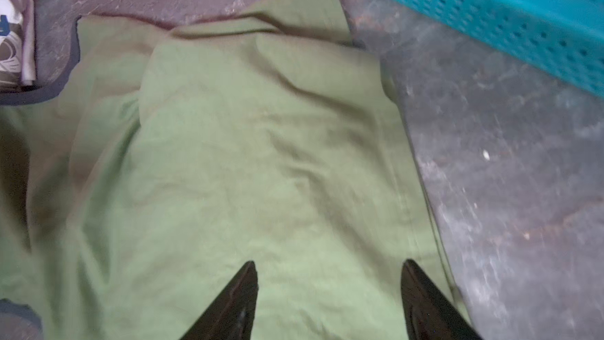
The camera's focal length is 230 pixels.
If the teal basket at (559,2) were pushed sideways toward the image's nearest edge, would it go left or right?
right
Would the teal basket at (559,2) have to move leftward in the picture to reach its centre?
yes
